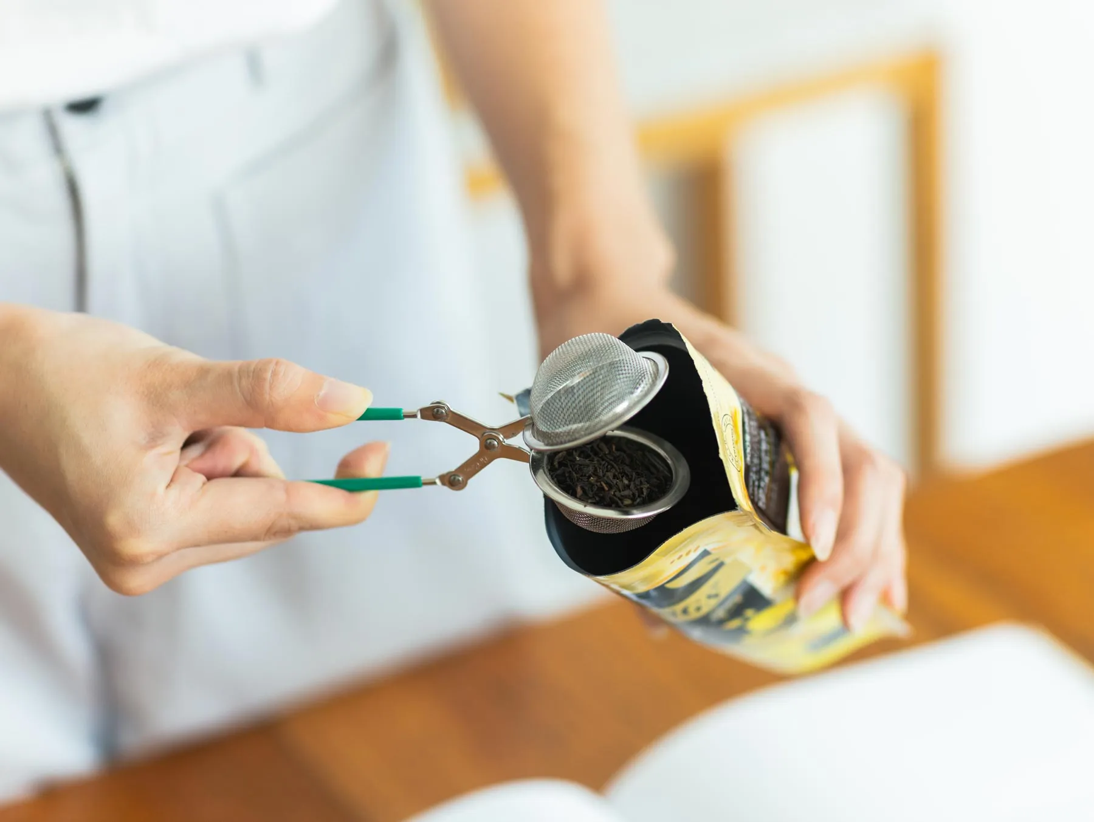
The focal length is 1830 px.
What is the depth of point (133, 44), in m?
0.698
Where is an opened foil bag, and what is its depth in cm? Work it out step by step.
Pixel: (719, 527)
Endpoints: (627, 330), (787, 671)
Apparent size = √((787 − 627)² + (671 − 330)²) = 377 px
Actual size ≈ 12.5 cm
Distance = focal length × actual size / apparent size = 1830 × 12.5 / 377 = 60.7 cm
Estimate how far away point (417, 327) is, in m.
0.846
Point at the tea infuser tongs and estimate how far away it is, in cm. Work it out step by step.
Pixel: (549, 415)
Endpoints: (313, 481), (664, 380)
Apparent size = √((664 − 313)² + (481 − 380)²) = 365 px
Actual size ≈ 11.5 cm
Distance = focal length × actual size / apparent size = 1830 × 11.5 / 365 = 57.7 cm
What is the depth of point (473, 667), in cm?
78.1
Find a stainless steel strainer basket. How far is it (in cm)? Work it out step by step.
Pixel: (617, 515)
Endpoints: (545, 495), (690, 476)
Apparent size = √((690 − 545)² + (495 − 476)²) = 146 px
Actual size ≈ 4.7 cm
Distance = focal length × actual size / apparent size = 1830 × 4.7 / 146 = 58.9 cm
